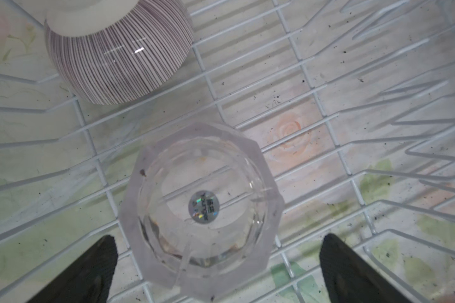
1. For a straight-on approach to the dish rack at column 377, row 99, what lateral and vertical repositioning does the gripper need first?
Options: right 15.9 centimetres; up 1.6 centimetres | left 15.9 centimetres; up 1.6 centimetres
right 15.9 centimetres; up 1.6 centimetres
2. how far till the fingertips are even with the stripy grey bowl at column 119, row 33
Options: 7.9 centimetres | 31.2 centimetres | 61.7 centimetres | 15.7 centimetres
7.9 centimetres
3. Check whether the end effector's approach axis comes within 4 centimetres of the stripy grey bowl.
Options: Yes | No
No
4. What is the remaining forward travel for the fingers to reach the dish rack?
Options: 13.7 centimetres | 36.0 centimetres | 58.4 centimetres | 22.2 centimetres
13.7 centimetres
